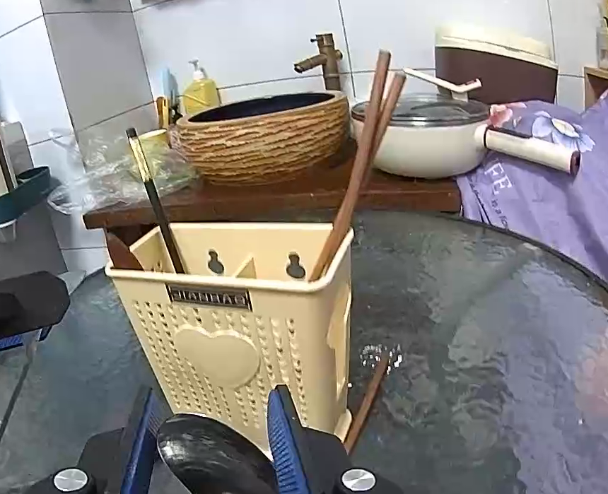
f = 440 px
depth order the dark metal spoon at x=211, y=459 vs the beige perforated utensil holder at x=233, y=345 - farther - The beige perforated utensil holder.
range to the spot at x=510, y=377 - 33.5 cm.
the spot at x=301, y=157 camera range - 83.7 cm.
